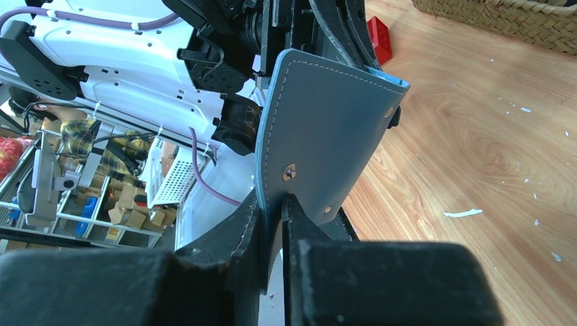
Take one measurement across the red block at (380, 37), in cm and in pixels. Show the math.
Actual size ≈ 6.9 cm
Endpoints: (373, 17), (388, 60)
Size in pixels = √((388 - 373)² + (60 - 17)²) = 46 px
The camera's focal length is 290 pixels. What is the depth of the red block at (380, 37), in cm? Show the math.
Depth = focal length · actual size / size in pixels = 290 · 6.9 / 46 = 43.5 cm
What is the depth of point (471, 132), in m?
0.288
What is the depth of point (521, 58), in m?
0.273
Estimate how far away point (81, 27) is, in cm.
32.6
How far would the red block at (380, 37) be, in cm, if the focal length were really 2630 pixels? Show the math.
Depth = focal length · actual size / size in pixels = 2630 · 6.9 / 46 = 394.5 cm
